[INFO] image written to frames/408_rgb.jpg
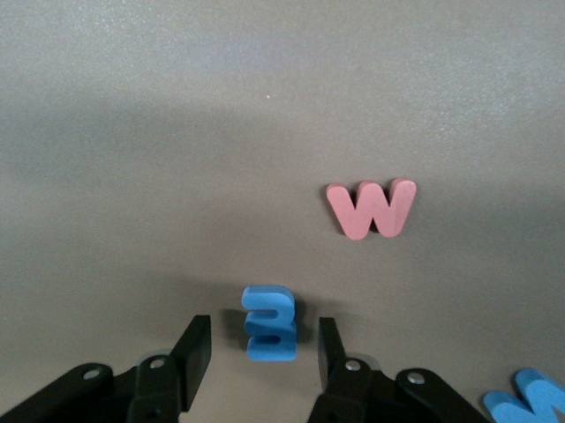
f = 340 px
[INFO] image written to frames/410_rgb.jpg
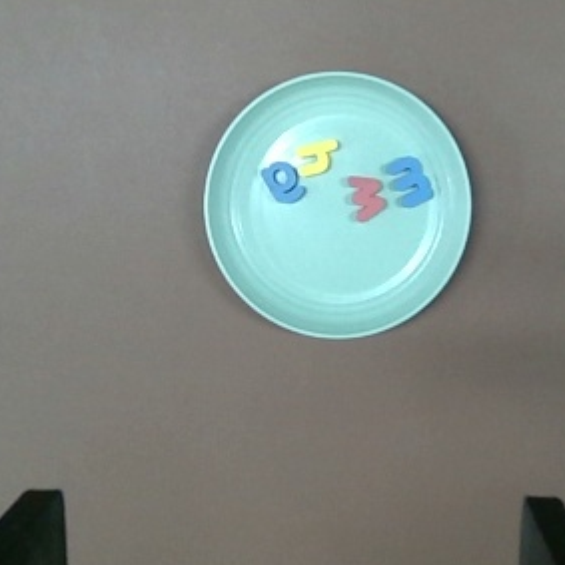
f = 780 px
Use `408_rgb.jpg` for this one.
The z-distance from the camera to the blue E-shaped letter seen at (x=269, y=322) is 15.4 centimeters.
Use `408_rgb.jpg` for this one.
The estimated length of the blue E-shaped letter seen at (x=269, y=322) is 3.7 centimeters.
